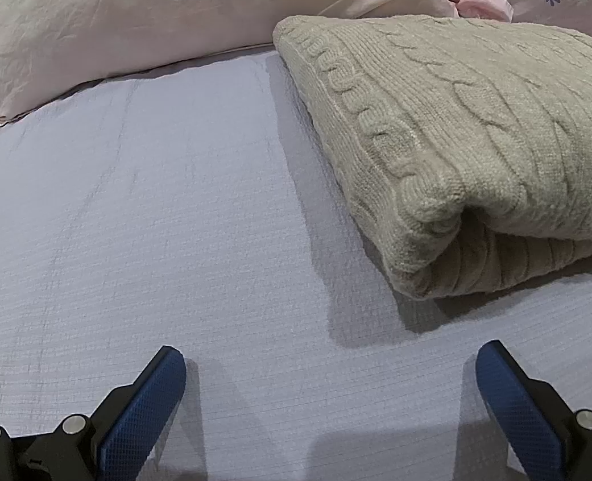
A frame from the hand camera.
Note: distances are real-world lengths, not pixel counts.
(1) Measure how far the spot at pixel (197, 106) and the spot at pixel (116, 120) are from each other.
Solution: In the real scene, the spot at pixel (197, 106) and the spot at pixel (116, 120) are separated by 61mm, point to point.
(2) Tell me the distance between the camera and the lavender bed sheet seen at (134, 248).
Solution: Along the camera's viewing axis, the lavender bed sheet seen at (134, 248) is 149mm out.
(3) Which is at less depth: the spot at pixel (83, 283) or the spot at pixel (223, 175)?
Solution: Between the spot at pixel (83, 283) and the spot at pixel (223, 175), the one more in the foreground is the spot at pixel (83, 283).
